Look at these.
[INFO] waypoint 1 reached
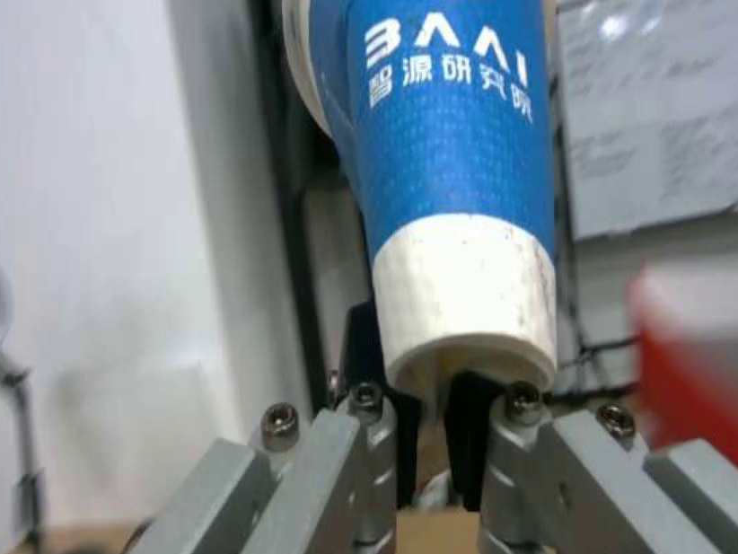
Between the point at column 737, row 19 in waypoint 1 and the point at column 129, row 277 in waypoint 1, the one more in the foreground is the point at column 129, row 277 in waypoint 1.
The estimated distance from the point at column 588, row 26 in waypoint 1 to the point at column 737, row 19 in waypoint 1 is 0.6 meters.
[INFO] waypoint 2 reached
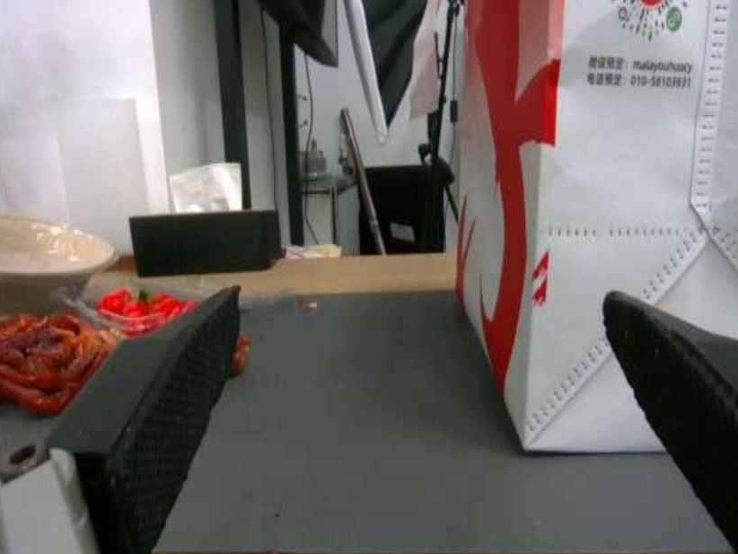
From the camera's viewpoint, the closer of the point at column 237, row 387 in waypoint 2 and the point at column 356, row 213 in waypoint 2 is the point at column 237, row 387 in waypoint 2.
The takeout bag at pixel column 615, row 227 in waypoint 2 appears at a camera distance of 0.2 meters.
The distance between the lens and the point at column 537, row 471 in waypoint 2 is 0.2 meters.
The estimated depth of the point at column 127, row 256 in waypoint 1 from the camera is 0.7 meters.
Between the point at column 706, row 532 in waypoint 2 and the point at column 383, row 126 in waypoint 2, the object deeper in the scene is the point at column 383, row 126 in waypoint 2.
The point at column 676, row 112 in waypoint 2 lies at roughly 0.2 meters from the camera.
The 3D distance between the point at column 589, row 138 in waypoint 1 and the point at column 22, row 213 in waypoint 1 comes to 2.2 meters.
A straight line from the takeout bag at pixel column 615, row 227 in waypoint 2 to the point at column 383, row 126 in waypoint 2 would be 1.1 meters long.
